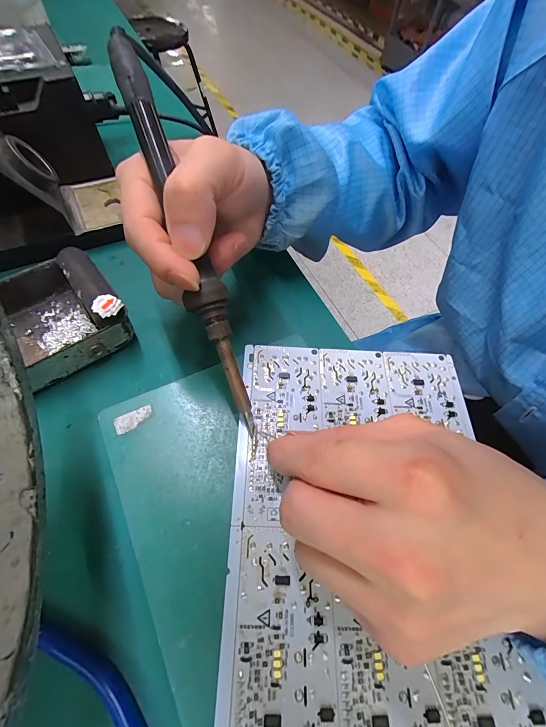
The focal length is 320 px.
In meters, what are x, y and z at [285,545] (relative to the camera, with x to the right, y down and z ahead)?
(0.006, 0.087, 0.154)

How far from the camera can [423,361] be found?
0.210 metres

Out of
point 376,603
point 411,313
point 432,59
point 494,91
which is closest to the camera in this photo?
point 376,603

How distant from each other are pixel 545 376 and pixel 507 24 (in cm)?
22.8

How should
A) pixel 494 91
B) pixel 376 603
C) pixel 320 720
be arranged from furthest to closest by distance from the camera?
pixel 494 91 → pixel 320 720 → pixel 376 603

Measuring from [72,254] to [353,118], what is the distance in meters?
0.274

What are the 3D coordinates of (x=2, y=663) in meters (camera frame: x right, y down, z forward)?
(-0.095, 0.106, 0.113)

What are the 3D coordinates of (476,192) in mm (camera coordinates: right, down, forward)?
(158, -133, 250)

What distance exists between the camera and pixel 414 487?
0.316 feet

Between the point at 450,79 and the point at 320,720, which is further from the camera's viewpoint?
the point at 450,79

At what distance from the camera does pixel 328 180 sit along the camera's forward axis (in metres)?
0.205

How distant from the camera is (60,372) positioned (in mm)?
209

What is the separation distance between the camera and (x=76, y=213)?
0.907 ft

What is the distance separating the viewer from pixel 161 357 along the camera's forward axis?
0.230 meters

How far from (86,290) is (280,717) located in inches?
9.45

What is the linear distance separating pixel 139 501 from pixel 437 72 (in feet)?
1.209

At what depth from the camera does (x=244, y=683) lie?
12.9cm

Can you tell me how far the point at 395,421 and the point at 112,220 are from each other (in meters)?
0.280

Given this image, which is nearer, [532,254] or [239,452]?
[239,452]

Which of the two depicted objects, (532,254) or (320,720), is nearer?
(320,720)

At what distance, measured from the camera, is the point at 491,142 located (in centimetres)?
22.5

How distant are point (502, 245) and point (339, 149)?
5.90 inches

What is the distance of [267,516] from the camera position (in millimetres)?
161
